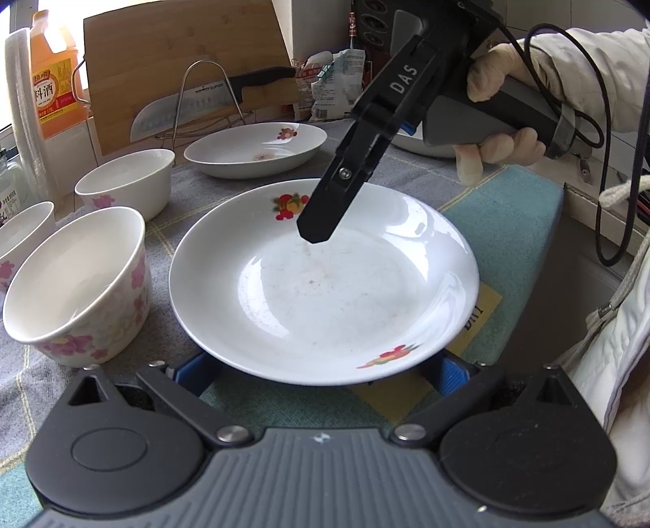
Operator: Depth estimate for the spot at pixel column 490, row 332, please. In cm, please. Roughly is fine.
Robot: 16 cm
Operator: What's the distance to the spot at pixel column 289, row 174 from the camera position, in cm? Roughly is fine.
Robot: 33 cm
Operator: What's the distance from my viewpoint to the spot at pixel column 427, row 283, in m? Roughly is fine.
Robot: 0.18 m
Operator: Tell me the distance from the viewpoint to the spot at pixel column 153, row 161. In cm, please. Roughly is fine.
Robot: 28 cm
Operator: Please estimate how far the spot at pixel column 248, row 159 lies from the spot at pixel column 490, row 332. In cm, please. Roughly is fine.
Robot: 34 cm
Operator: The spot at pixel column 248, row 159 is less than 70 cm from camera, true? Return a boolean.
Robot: True
